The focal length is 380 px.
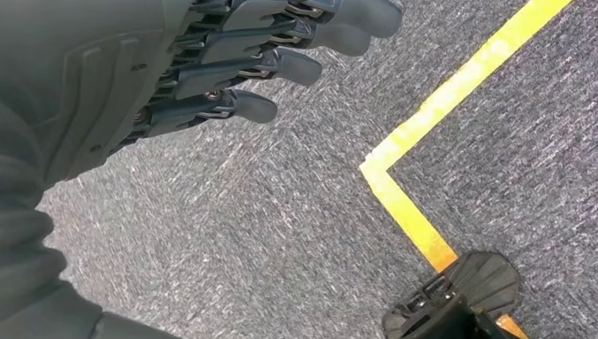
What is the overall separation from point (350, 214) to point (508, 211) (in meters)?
0.126

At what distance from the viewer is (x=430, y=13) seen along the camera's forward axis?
1.021 feet

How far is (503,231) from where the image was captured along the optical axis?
282mm

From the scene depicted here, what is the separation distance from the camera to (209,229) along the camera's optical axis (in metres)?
0.403

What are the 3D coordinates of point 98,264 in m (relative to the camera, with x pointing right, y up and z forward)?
(-0.243, -0.114, 0.472)

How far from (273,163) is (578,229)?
0.252 m

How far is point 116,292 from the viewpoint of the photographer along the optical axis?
0.461 metres

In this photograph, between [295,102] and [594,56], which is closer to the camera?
[594,56]

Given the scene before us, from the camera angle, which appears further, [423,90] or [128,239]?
[128,239]

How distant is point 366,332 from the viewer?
33.0 cm

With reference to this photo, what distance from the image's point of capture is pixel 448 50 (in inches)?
12.01

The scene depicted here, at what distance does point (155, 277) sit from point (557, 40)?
0.443m

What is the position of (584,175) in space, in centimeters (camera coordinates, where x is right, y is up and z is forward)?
(20.0, -0.4, 25.9)

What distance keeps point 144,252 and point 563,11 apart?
46.0 cm

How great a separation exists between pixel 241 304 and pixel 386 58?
271 millimetres

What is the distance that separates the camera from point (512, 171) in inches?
11.02

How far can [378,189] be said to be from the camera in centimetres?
32.6

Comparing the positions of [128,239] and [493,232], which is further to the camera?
[128,239]

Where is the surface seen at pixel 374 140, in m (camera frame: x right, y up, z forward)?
(0.067, 0.026, 0.331)

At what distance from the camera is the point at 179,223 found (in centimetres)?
42.0

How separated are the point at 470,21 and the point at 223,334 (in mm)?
366
